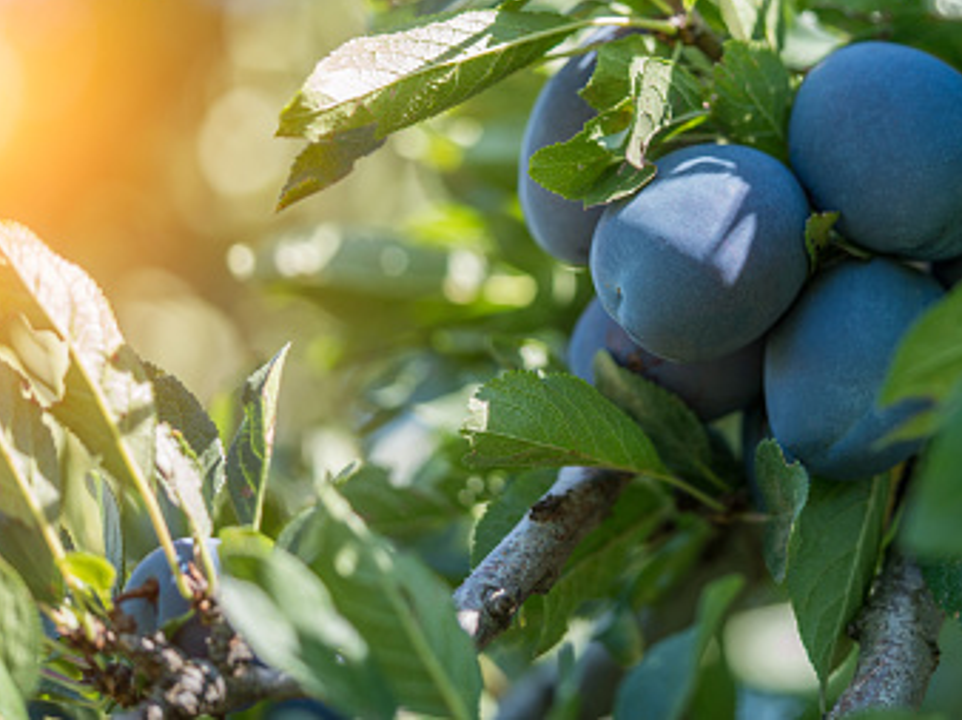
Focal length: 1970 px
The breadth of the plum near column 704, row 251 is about 4 cm.
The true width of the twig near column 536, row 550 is 1 cm.
